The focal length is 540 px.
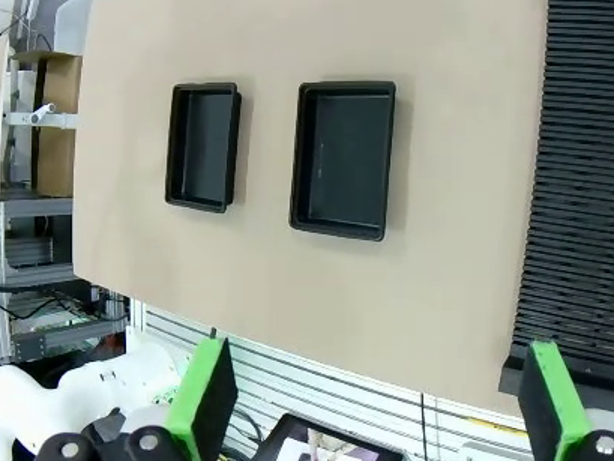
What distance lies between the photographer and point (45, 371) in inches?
97.57

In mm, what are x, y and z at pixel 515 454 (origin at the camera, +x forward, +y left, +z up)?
(700, -297, -332)

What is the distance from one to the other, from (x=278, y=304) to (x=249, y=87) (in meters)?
0.32

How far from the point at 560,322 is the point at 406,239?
0.689ft

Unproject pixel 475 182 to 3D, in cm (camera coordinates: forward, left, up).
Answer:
(58.0, -18.8, 5.3)

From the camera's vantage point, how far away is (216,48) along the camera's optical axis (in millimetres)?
804

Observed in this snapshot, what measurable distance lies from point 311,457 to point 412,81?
62.2 cm

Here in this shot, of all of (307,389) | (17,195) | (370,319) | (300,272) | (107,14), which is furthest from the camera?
(17,195)

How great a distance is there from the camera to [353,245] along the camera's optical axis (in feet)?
2.24

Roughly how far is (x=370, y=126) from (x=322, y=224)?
0.14 metres

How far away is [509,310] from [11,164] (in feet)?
8.32

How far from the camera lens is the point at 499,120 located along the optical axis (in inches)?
21.96

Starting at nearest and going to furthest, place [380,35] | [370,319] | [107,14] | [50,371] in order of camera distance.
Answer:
[380,35], [370,319], [107,14], [50,371]

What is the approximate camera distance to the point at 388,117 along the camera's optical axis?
2.010 feet

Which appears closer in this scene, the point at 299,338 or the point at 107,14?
the point at 299,338

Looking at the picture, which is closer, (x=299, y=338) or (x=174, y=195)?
(x=299, y=338)

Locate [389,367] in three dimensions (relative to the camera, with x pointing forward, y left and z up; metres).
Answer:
(0.665, -0.102, -0.175)

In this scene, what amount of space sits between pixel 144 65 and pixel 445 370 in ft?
2.36

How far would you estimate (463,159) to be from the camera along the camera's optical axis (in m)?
0.59

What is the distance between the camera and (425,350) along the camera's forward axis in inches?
24.92

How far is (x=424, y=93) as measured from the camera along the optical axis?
1.998 feet

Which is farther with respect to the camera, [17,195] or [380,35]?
[17,195]

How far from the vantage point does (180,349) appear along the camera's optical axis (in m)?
1.11
